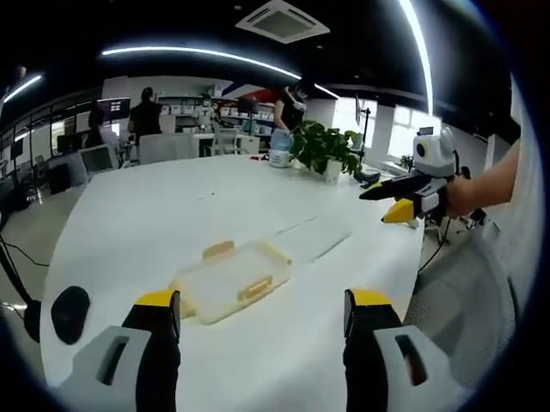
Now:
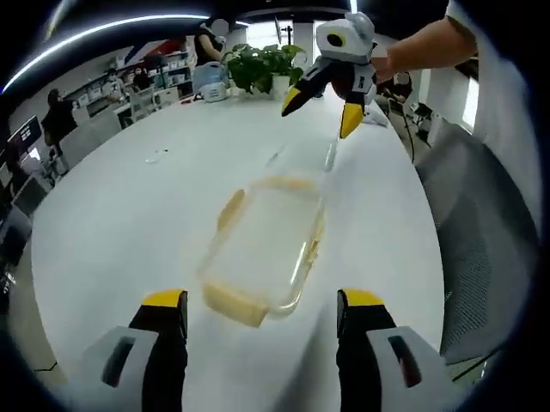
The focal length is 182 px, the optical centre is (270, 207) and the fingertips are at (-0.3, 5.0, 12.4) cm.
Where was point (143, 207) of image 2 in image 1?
[175, 223]
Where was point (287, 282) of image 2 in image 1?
[219, 309]
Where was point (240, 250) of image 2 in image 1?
[206, 277]
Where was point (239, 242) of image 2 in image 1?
[209, 272]
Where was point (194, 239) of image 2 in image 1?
[186, 258]
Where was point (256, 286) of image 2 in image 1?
[200, 300]
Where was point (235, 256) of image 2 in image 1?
[201, 279]
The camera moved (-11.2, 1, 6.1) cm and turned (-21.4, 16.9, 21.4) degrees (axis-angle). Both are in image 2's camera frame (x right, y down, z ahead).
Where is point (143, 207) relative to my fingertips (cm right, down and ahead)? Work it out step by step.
In image 1: (175, 223)
Lens distortion: too large to triangulate
Depth by eye ~ 24.7 cm
Right of the camera ~ -20.9 cm
Down from the camera ~ 0.0 cm
Offset = (right, down, depth) - fingertips = (-20.9, 0.0, 24.7) - (-0.3, 5.0, 12.4) = (-20.6, -5.0, 12.3) cm
Between the fingers? no
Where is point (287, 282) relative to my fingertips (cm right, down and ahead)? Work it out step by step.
In image 1: (219, 309)
Lens distortion: noticeable, but triangulation still works here
Corrected for the turn = (219, 309) rotated by (21.4, -16.9, -21.4) degrees = (196, 259)
Shift in x = 196 - 287 = -91 px
Pixels from centre = 196 - 270 = -74 px
Depth = (focal length * move right - pixels from centre * move ahead) / shift = (182 * (-11.2) - (-74) * 6.1) / (-91) = (-2038.4 - (-451.4)) / (-91) = -1587 / (-91) = 17.4 cm
Right of the camera ~ 1.7 cm
Down from the camera ~ 7.7 cm
Offset = (right, down, depth) - fingertips = (1.7, 7.7, 17.4) - (-0.3, 5.0, 12.4) = (2.0, 2.7, 5.0) cm
Between the fingers? no
